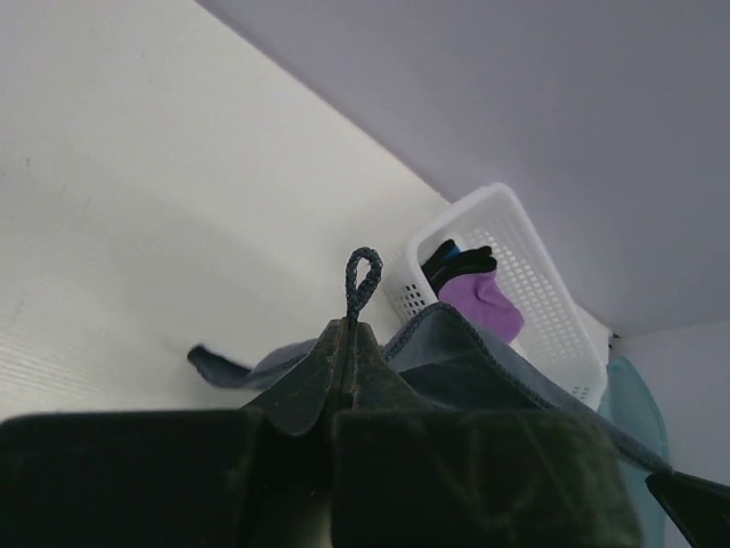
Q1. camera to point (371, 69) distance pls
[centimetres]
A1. 56.6 cm

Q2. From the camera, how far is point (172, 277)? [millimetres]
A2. 432 mm

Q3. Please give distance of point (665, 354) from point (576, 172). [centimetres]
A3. 48.9 cm

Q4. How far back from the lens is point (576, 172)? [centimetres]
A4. 61.8 cm

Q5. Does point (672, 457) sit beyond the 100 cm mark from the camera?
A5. no

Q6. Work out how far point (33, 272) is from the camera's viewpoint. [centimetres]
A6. 36.6 cm

